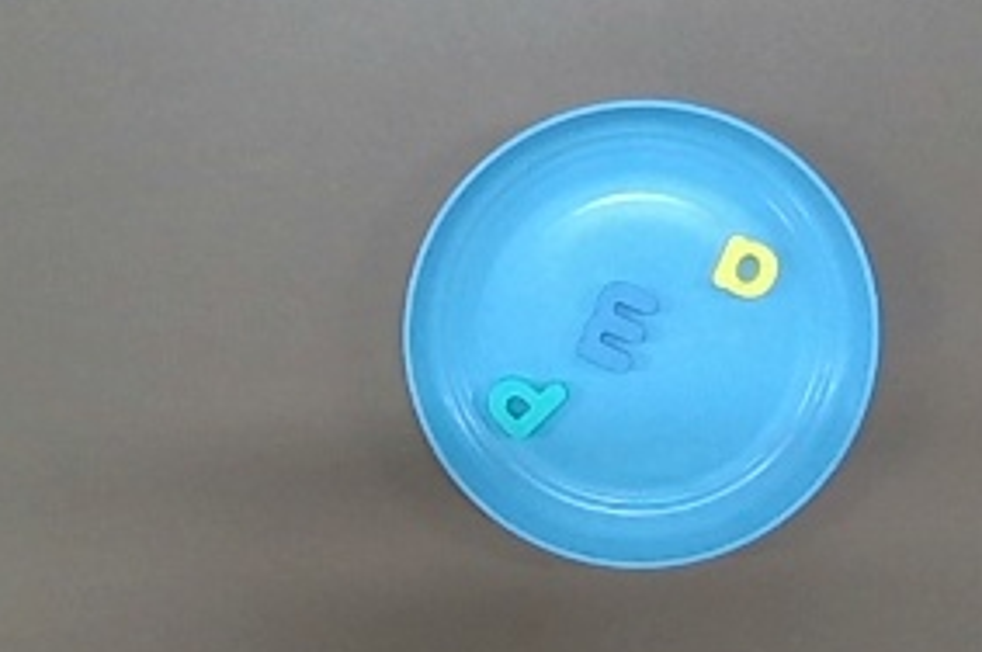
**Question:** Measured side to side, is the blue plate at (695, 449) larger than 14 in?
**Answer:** no

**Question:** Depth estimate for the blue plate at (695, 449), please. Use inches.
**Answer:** 23

